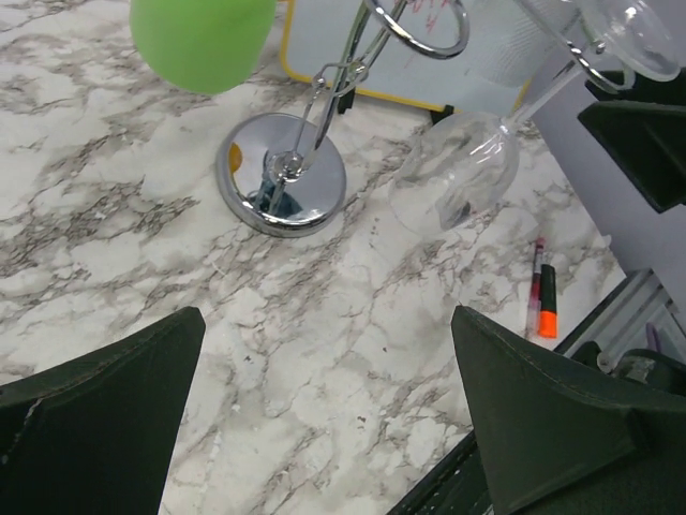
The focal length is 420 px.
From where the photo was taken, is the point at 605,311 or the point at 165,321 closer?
the point at 165,321

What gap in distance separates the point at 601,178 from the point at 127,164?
2.286 feet

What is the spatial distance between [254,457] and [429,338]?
0.771ft

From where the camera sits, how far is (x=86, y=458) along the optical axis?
0.271 feet

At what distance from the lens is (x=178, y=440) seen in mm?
372

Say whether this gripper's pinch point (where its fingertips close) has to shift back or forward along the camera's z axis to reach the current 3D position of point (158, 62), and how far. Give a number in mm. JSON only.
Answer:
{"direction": "forward", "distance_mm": 106}

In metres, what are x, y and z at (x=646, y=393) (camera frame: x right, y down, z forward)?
(0.054, 0.023, 0.075)

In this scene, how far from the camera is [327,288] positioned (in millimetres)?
468

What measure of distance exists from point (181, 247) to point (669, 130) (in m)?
0.399

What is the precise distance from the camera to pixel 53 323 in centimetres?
35.7

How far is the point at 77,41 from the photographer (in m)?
0.430

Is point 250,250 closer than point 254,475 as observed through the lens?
No

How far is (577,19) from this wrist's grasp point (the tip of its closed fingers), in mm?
176

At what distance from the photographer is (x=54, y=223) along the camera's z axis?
0.378 m

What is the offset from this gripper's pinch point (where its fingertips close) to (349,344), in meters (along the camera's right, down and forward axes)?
(0.010, 0.071, 0.312)

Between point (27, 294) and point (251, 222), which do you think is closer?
point (27, 294)

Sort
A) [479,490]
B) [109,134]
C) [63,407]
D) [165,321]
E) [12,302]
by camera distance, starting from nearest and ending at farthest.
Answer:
[63,407] < [165,321] < [12,302] < [109,134] < [479,490]

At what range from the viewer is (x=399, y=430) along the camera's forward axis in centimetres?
45.8

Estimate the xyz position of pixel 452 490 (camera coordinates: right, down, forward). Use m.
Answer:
(0.118, 0.254, 0.463)

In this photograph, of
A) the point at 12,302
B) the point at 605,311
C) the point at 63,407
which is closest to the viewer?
the point at 63,407

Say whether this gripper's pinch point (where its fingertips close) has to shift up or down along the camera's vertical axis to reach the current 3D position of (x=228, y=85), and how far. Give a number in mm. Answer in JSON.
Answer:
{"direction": "up", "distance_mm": 138}

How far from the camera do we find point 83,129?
409 mm

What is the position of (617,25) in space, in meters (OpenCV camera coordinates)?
(0.125, -0.110, 0.192)

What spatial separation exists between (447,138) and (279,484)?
341 mm

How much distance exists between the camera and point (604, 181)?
68.6cm

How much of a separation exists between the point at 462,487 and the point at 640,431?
1.580ft

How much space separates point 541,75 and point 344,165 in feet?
1.339
